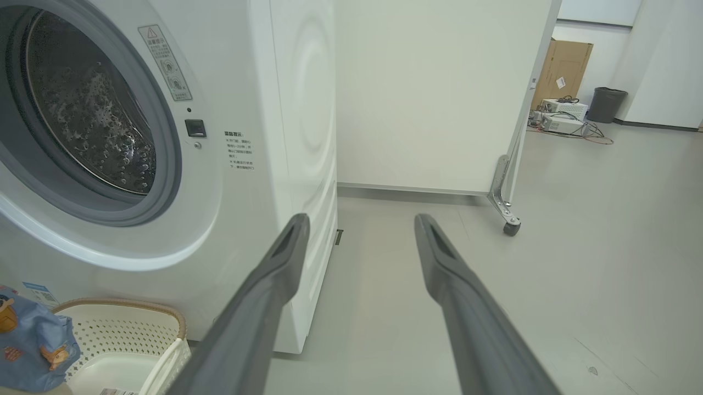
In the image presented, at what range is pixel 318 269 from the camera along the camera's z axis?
0.631m

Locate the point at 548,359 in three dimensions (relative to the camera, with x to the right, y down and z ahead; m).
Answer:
(0.406, 0.286, 0.521)

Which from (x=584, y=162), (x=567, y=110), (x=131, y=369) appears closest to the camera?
(x=131, y=369)

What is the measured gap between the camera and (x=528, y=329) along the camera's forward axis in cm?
58.3

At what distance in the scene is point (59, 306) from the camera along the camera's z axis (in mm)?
452

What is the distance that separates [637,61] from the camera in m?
2.572

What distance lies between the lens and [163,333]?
487 millimetres

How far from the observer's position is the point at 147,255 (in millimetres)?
429

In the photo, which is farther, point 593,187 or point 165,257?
point 593,187

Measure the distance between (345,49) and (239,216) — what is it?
708 millimetres

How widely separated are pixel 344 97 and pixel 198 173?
26.51 inches

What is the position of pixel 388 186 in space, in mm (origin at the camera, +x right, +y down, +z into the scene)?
(158, -120, 1041)

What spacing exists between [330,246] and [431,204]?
1.703 feet

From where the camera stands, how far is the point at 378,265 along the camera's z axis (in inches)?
30.49

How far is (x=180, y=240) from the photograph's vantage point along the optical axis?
40.0 cm

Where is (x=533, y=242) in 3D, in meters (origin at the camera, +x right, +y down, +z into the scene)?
(0.609, 0.081, 0.866)

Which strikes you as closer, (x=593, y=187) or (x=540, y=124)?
(x=593, y=187)

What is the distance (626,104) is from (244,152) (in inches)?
161.92

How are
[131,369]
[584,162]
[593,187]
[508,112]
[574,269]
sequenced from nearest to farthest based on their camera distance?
[131,369] → [574,269] → [508,112] → [593,187] → [584,162]

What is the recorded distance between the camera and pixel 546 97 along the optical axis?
3167 millimetres

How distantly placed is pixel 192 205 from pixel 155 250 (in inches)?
5.02

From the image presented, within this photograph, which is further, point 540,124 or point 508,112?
point 540,124

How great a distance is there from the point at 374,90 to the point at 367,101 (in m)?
0.038
